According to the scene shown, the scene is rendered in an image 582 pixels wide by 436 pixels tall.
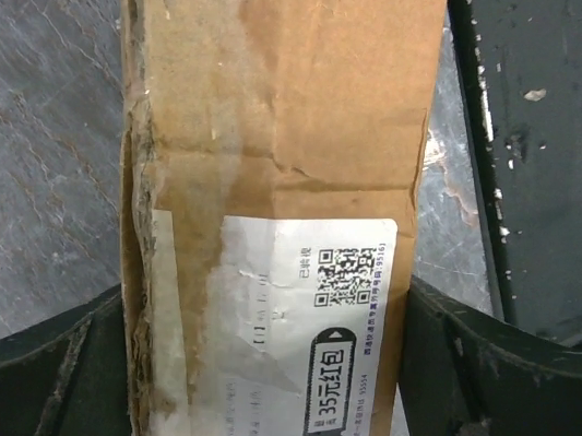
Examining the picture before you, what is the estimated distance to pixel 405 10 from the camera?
0.100 meters

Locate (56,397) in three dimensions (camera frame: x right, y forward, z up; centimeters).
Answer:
(-4.7, 8.3, -3.6)

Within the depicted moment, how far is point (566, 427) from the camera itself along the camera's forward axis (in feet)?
0.203

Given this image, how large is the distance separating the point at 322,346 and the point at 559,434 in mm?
59

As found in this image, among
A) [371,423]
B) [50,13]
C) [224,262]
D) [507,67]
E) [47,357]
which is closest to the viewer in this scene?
[47,357]

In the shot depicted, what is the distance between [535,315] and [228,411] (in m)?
0.173

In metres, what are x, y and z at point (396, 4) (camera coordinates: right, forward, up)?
(0.024, 0.099, 0.049)

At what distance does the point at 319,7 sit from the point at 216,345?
84 millimetres

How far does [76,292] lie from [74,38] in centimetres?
10.1

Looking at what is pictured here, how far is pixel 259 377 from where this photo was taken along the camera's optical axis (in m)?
0.112

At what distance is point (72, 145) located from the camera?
163mm

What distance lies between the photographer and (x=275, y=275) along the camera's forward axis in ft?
0.347

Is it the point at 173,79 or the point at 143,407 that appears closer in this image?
the point at 173,79

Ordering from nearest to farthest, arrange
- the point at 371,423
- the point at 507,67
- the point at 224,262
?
the point at 224,262
the point at 371,423
the point at 507,67

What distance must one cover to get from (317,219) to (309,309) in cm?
2.4

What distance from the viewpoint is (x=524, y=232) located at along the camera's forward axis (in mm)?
203

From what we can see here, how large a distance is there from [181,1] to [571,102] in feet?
0.579

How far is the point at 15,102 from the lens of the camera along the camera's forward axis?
156 millimetres

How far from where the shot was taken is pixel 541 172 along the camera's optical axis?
19.6 centimetres

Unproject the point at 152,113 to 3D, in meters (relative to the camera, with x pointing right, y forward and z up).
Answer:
(-0.031, 0.096, 0.024)

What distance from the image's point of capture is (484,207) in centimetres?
19.8

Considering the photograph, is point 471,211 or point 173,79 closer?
point 173,79

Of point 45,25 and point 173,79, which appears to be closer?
point 173,79
